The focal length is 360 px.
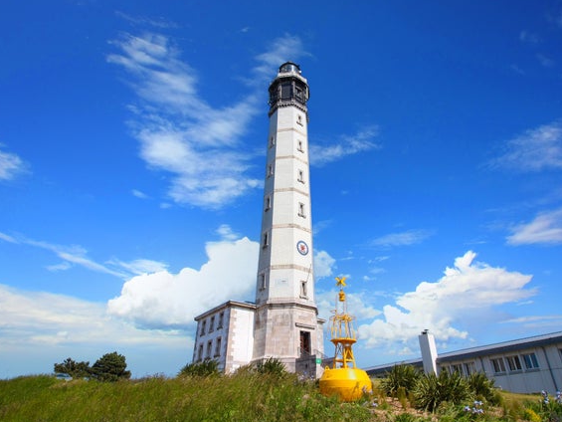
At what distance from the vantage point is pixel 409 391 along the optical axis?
13.0 meters

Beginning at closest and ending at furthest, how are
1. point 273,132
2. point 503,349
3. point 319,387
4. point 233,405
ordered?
point 233,405, point 319,387, point 503,349, point 273,132

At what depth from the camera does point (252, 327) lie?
98.1 feet

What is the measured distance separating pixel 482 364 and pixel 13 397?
3181 centimetres

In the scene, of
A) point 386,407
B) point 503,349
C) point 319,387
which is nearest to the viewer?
point 386,407

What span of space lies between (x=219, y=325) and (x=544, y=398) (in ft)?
81.5

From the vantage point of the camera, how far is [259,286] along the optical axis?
3087cm

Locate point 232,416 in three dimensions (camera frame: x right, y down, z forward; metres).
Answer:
(-1.12, 4.78, 8.26)

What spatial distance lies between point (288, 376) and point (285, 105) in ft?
97.8

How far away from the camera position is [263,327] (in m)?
28.6

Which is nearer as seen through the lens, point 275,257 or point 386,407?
point 386,407

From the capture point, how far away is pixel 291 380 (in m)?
11.9

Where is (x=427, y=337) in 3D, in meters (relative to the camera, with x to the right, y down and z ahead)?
(11.02, 9.56, 26.05)

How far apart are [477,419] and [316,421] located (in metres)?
3.76

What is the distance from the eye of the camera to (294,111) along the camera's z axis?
37.3m

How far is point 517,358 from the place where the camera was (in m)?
26.6

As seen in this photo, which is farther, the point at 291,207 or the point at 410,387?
the point at 291,207

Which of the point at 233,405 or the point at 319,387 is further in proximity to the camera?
the point at 319,387

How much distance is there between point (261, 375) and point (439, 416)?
599 cm

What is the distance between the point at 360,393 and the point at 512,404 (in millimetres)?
5176

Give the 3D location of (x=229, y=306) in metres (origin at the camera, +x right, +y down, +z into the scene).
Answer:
(-4.27, 8.01, 30.16)

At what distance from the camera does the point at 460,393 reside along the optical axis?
11179 millimetres

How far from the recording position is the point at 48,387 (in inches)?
548
